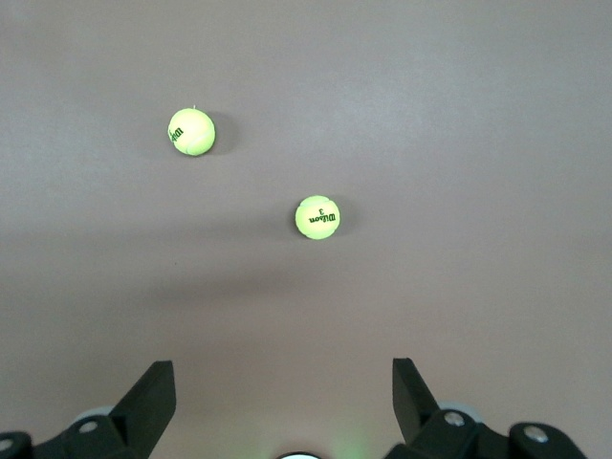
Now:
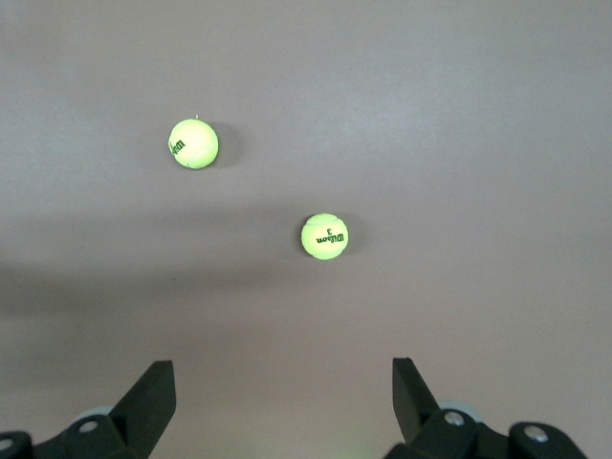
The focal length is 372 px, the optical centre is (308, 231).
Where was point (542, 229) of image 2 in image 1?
[526, 207]
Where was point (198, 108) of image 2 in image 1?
[195, 98]
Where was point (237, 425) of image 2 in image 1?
[239, 403]
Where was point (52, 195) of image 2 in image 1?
[59, 184]
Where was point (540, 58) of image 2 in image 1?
[519, 43]
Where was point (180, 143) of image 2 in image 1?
[178, 131]
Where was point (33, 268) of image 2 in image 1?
[43, 254]
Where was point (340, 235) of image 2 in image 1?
[332, 215]
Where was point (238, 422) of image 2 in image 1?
[239, 400]
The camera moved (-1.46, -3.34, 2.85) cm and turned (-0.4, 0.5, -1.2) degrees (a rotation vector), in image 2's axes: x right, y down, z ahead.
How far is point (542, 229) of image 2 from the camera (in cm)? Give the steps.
Same point in image 1: (526, 207)
Lens distortion: small
Corrected for the turn = (526, 207) rotated by (0.4, -0.5, 1.2) degrees = (522, 209)
Shift in x = 522 − 542 = -20 px
Pixels from centre = 522 − 308 = 214 px
Depth = (focal length × move right − pixels from centre × move ahead) / shift = (372 × (-1.46) − 214 × 2.85) / (-20) = (-543.12 − 609.9) / (-20) = -1153.02 / (-20) = 57.7 cm
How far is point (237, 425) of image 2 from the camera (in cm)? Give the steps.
Same point in image 1: (239, 403)
Lens distortion: small
Corrected for the turn = (239, 403) rotated by (0.4, -0.5, 1.2) degrees = (232, 399)
Shift in y = 399 − 425 = -26 px
Pixels from centre = 399 − 231 = 168 px
Depth = (focal length × move down − pixels from centre × move ahead) / shift = (372 × (-3.34) − 168 × 2.85) / (-26) = (-1242.48 − 478.8) / (-26) = -1721.28 / (-26) = 66.2 cm
